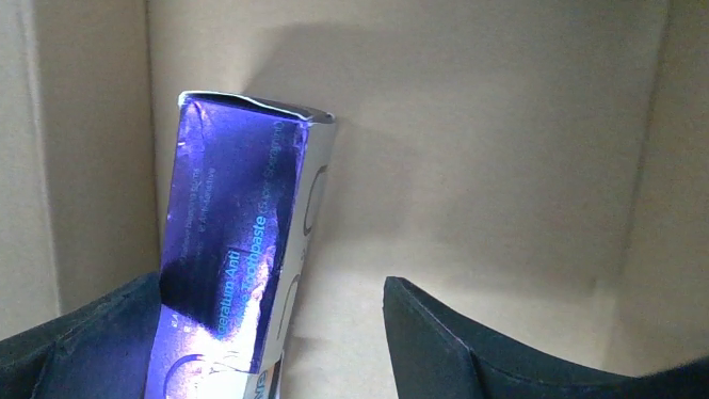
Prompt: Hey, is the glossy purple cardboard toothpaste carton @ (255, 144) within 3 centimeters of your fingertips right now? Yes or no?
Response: No

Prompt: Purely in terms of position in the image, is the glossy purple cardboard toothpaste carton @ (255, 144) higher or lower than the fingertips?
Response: Higher

